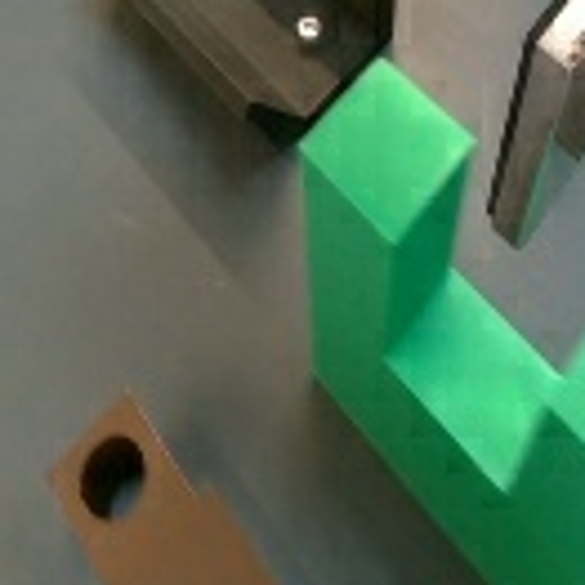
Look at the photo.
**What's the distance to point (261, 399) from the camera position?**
9.8 in.

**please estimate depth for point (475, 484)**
Estimated at 7.4 in.

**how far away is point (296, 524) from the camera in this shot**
About 9.2 in from the camera.

